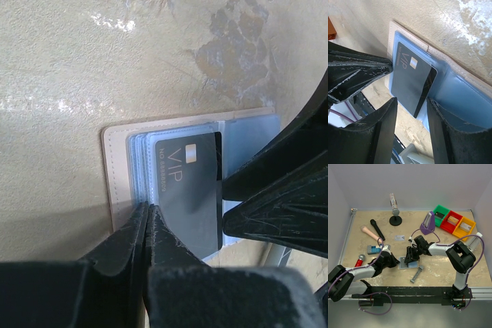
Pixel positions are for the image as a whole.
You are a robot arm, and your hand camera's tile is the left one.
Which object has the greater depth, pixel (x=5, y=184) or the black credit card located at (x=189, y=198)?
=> The black credit card located at (x=189, y=198)
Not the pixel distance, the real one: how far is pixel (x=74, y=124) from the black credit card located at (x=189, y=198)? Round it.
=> 8 centimetres
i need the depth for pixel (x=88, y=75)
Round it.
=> 13 centimetres
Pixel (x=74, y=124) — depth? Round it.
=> 13 centimetres
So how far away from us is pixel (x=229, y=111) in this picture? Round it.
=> 20 centimetres
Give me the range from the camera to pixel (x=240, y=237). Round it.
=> 15 centimetres
